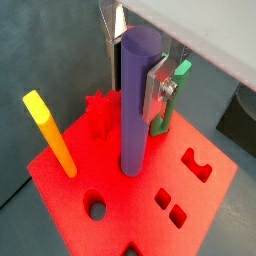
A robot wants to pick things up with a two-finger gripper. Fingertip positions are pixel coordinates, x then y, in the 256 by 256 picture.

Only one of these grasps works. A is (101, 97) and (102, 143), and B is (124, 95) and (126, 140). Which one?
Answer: A

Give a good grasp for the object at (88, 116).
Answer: [[82, 124], [117, 114]]

